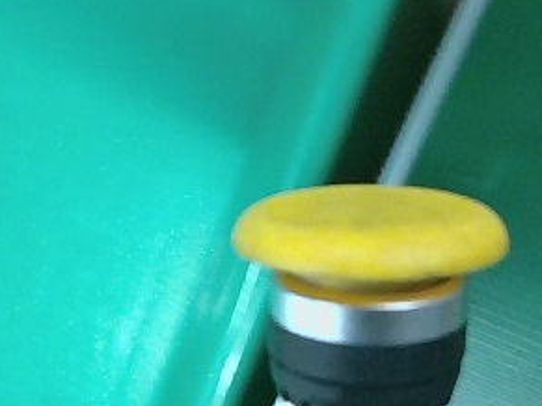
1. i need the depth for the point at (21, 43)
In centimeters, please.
around 24.0 cm
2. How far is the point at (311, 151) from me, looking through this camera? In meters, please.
around 0.215 m
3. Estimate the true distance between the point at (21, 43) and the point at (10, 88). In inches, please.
around 0.5 in
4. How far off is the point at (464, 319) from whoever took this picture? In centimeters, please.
around 12.2 cm
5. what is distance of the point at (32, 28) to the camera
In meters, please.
around 0.239 m
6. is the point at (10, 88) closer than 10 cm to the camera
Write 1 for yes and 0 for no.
0
